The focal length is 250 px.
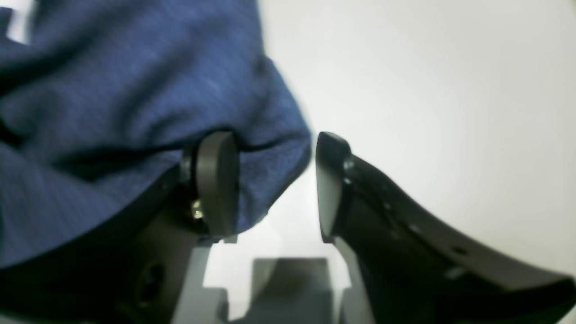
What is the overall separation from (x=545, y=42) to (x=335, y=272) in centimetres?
16.3

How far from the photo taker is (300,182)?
0.358 feet

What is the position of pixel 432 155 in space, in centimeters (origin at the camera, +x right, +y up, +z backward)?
(6.7, 0.3, -11.3)

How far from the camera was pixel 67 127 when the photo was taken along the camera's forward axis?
10.0 centimetres

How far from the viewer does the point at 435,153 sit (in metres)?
0.113

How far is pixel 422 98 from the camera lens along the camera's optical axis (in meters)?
0.120

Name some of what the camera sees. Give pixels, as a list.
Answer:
- t-shirt (113, 90)

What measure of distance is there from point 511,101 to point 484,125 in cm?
2.1

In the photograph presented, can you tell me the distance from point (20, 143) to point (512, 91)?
0.750ft

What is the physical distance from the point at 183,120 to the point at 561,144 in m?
0.176

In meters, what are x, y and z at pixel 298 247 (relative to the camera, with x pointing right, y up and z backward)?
(0.005, -0.038, -0.110)

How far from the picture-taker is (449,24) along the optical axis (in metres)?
0.130

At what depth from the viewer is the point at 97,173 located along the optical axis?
0.346 feet

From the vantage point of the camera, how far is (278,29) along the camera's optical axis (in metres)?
0.128

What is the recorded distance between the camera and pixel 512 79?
12.3 cm
